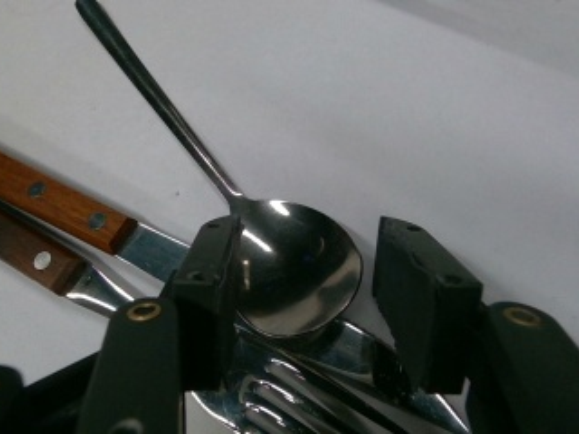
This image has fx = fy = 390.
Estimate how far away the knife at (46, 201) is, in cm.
13.0
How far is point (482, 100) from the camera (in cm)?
13.2
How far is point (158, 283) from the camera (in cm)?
12.2
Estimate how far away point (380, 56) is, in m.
0.14
